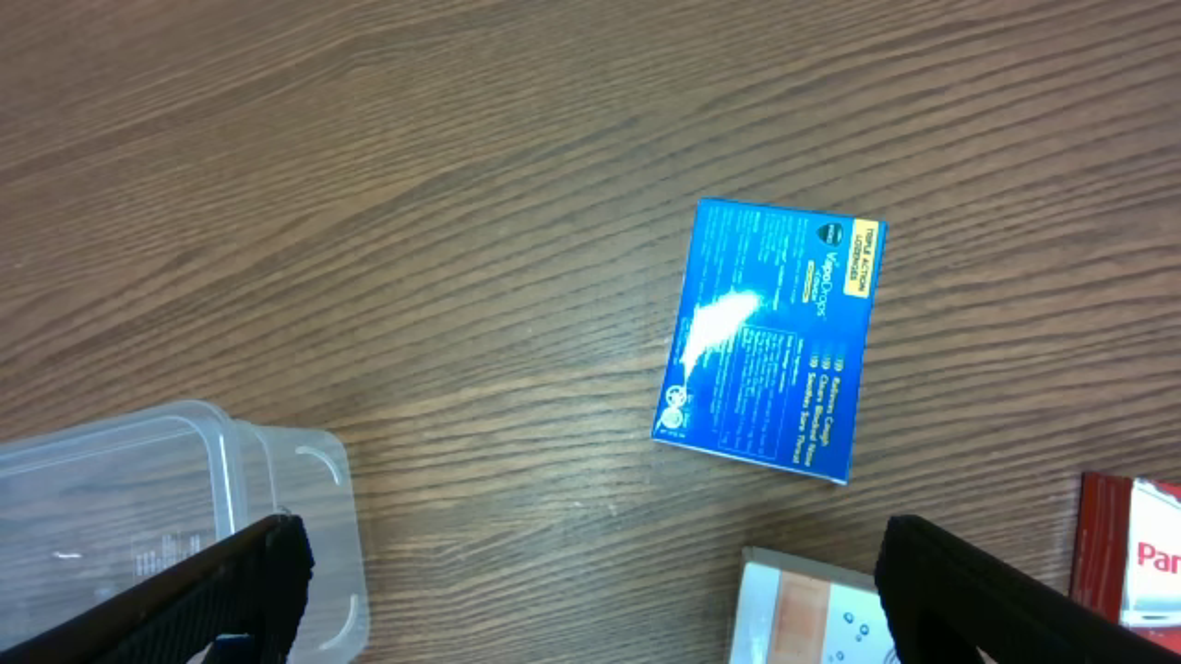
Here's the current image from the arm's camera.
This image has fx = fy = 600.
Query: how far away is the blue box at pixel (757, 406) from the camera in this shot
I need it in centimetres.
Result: 25.7 centimeters
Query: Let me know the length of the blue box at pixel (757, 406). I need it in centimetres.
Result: 11.3 centimeters
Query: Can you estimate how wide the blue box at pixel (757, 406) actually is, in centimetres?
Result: 7.8 centimeters
